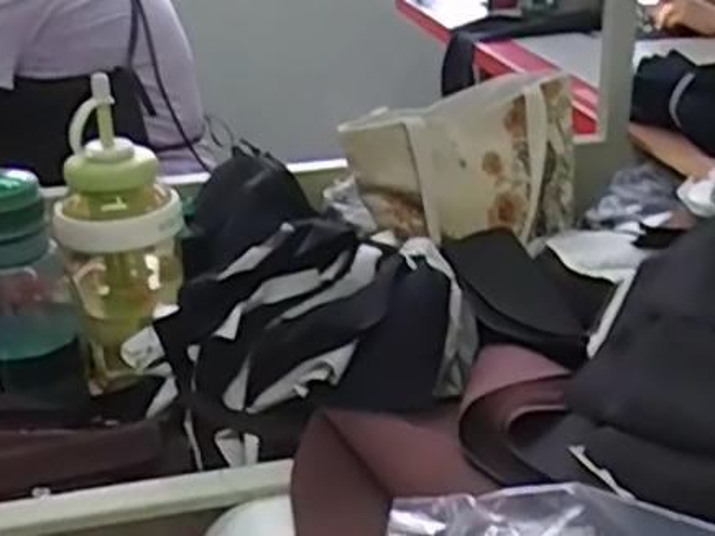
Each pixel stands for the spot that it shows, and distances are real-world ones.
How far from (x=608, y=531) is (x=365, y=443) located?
0.151m

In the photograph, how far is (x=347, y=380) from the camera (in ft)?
1.980

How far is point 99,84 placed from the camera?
0.794 m

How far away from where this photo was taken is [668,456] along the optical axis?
51.2cm

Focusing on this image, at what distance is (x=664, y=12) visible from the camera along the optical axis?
166.4cm

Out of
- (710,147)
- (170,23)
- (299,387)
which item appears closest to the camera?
(299,387)

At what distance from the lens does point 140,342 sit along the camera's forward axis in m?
0.751

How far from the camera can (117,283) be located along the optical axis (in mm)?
832

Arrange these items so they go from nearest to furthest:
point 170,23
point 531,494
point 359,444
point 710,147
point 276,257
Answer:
point 531,494 → point 359,444 → point 276,257 → point 710,147 → point 170,23

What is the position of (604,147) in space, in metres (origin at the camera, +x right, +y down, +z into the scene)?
(0.303, -0.149, 1.146)

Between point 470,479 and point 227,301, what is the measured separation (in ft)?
0.710

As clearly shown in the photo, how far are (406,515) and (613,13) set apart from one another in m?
0.813

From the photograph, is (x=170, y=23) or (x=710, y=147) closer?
(x=710, y=147)

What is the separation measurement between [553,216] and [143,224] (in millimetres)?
414

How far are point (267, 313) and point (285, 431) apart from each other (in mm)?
87

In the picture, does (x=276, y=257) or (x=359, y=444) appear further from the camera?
(x=276, y=257)

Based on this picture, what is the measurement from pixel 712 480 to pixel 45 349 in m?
0.492

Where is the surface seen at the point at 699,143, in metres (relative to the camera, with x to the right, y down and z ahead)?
(0.403, -0.146, 1.098)

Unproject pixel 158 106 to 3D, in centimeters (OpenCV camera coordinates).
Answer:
(-29.7, -24.2, 138.8)

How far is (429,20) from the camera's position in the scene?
2260 millimetres

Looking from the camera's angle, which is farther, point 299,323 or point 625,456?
point 299,323

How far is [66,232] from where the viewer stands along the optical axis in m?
0.804

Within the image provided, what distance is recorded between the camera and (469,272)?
87.4 centimetres
